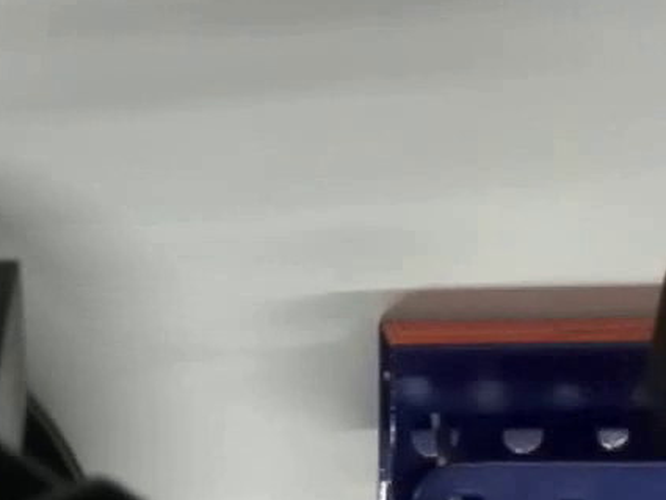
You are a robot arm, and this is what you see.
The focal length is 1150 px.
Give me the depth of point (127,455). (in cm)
34.6 cm
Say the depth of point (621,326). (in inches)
13.2 in
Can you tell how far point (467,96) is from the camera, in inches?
13.5 in
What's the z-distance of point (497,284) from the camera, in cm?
34.6 cm
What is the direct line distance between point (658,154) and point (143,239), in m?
0.150 m
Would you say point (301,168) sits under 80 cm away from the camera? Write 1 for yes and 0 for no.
1
